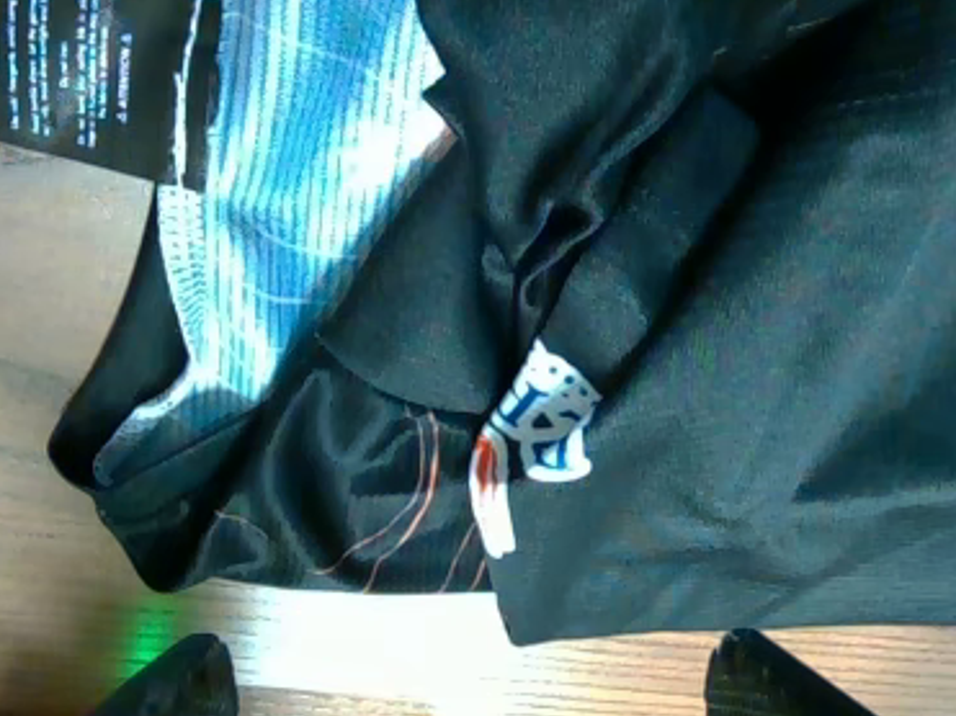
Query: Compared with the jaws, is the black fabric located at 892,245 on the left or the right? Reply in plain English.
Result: Right, I think.
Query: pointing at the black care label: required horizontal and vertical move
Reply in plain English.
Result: I'd say 6.9 centimeters to the left and 6.3 centimeters up.
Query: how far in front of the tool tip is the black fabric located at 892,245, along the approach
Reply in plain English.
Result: About 5.9 centimeters, forward only.
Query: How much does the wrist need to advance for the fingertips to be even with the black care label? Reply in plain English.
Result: Roughly 6.2 centimeters ahead of the tips.
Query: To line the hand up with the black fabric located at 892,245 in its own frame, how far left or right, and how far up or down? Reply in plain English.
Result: The sideways and vertical offset from the gripper's axis to the black fabric located at 892,245 is 6.8 centimeters to the right and 3.3 centimeters up.
